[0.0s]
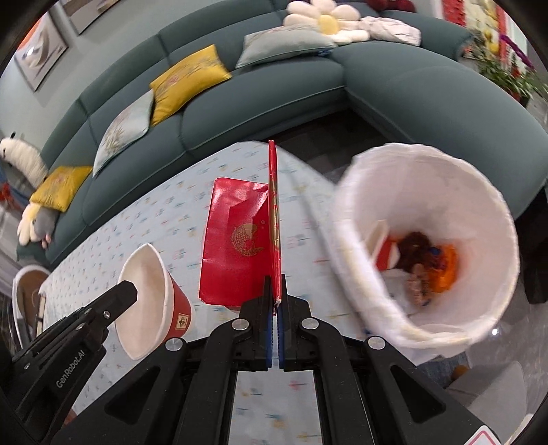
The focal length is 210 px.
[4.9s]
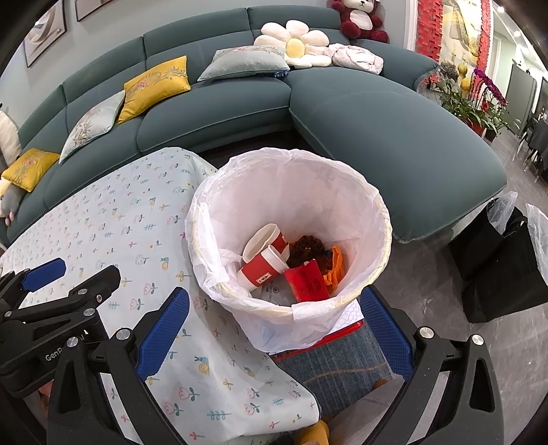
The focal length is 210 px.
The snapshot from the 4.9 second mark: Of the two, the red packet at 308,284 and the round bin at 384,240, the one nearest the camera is the round bin.
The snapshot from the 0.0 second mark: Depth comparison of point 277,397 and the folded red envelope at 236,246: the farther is point 277,397.
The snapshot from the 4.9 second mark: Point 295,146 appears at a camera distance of 1108 mm.
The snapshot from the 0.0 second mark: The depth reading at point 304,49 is 630 mm.
